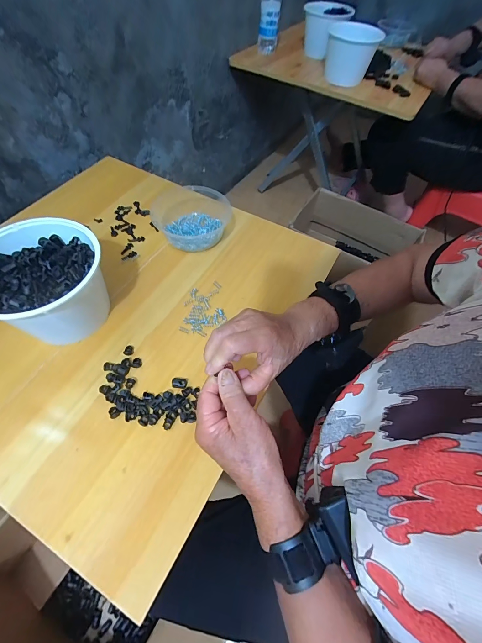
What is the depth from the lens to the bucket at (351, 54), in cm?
93.2
